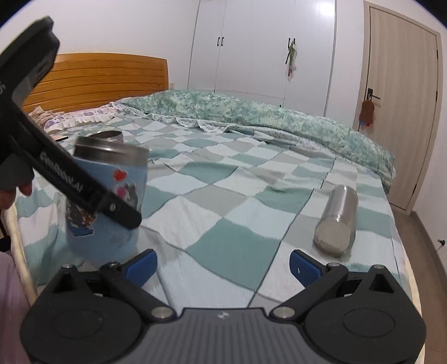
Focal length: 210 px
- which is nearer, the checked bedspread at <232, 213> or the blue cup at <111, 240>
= blue cup
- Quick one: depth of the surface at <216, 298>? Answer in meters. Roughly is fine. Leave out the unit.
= 0.20
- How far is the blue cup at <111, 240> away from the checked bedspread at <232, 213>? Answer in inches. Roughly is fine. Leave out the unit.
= 9
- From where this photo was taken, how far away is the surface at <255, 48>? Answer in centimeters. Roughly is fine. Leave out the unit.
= 181
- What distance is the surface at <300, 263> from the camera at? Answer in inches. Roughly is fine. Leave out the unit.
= 5
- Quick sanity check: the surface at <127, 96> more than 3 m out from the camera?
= no
